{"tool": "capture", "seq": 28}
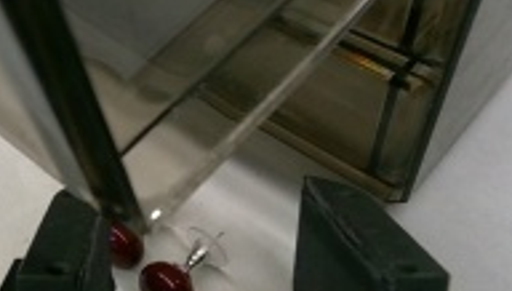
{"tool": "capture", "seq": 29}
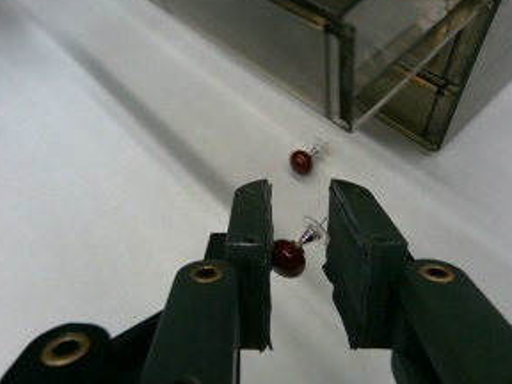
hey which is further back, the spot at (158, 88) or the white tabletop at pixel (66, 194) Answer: the spot at (158, 88)
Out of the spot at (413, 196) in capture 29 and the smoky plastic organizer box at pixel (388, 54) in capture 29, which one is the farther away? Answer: the spot at (413, 196) in capture 29
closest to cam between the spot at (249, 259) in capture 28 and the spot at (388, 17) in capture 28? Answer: the spot at (388, 17) in capture 28
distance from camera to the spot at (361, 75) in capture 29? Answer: 3.2 inches
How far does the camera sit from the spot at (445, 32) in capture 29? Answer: 3.9 inches
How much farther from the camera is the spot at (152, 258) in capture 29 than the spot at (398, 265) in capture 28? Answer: 3.6 inches
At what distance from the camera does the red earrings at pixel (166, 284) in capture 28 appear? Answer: 4.3 inches
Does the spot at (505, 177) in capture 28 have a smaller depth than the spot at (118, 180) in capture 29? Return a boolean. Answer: true
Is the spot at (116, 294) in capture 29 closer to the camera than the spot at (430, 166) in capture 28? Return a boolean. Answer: false
